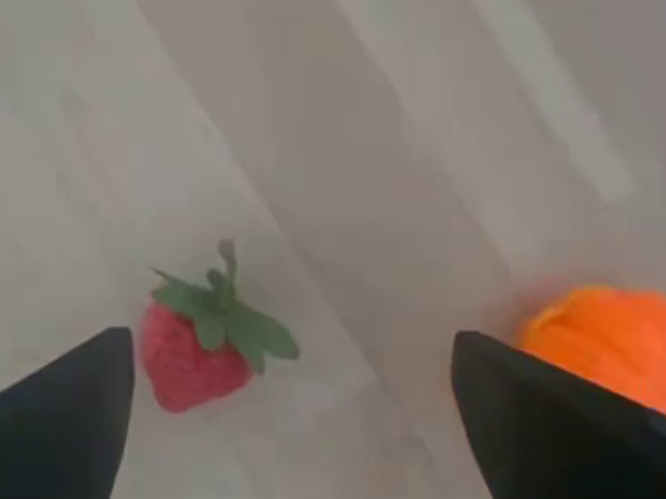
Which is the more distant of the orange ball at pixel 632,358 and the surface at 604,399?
the orange ball at pixel 632,358

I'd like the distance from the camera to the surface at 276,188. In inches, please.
6.8 in

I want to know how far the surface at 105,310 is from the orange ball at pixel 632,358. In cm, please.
13.7 cm

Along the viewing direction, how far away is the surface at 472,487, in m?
0.178 m

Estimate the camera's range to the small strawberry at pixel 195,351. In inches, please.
5.9 in

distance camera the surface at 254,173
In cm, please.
17.2 cm

